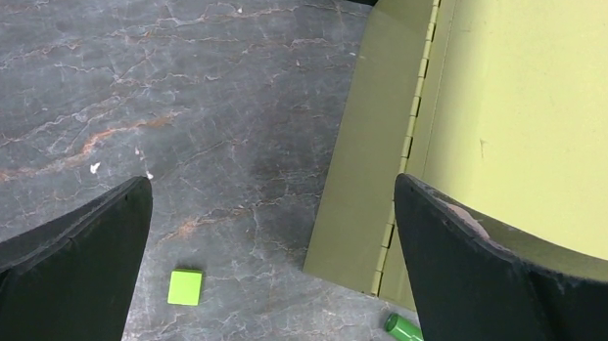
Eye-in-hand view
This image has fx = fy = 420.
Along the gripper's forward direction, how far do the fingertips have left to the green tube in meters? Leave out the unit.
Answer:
0.018
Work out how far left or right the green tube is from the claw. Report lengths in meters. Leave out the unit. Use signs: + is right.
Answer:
0.113
